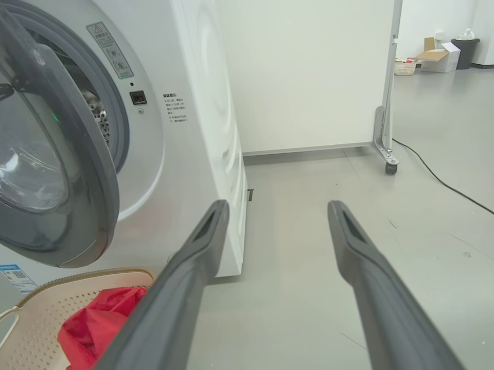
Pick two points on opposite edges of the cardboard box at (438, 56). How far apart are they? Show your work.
Physical size ≈ 36.1 cm
Endpoints: (422, 52), (457, 62)
Size in pixels = √((457 − 422)² + (62 − 52)²) = 36 px
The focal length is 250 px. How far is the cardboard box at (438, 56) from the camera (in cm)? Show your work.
Depth = focal length × physical size / size in pixels = 250 × 36.1 / 36 = 250.7 cm
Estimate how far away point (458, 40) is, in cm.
243.4
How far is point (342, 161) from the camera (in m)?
1.141
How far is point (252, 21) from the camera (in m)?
0.850
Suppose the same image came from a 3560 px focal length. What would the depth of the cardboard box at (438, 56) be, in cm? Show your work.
Depth = focal length × physical size / size in pixels = 3560 × 36.1 / 36 = 3569.9 cm
